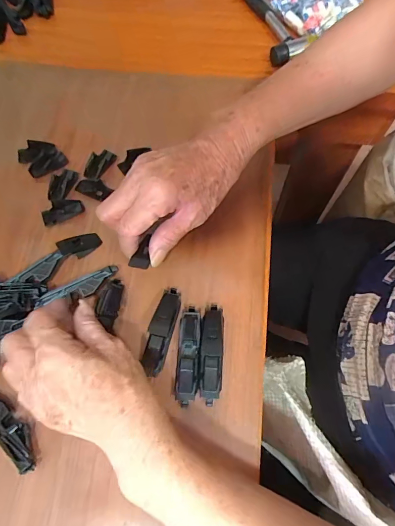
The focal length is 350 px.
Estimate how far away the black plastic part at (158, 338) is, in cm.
30.4
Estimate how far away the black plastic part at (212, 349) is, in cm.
29.7
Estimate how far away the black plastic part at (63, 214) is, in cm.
35.9
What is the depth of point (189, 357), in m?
0.29
